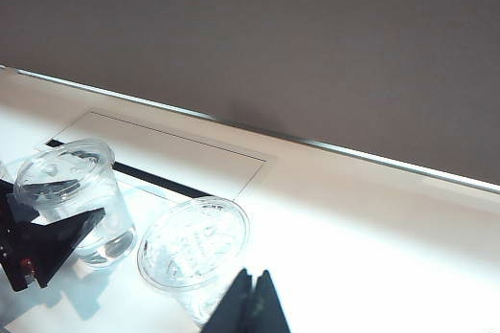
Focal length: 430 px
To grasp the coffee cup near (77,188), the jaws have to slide left.
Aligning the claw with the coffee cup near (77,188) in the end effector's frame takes 21.9cm left and 20.8cm down.
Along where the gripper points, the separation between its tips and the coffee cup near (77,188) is 27.3cm.
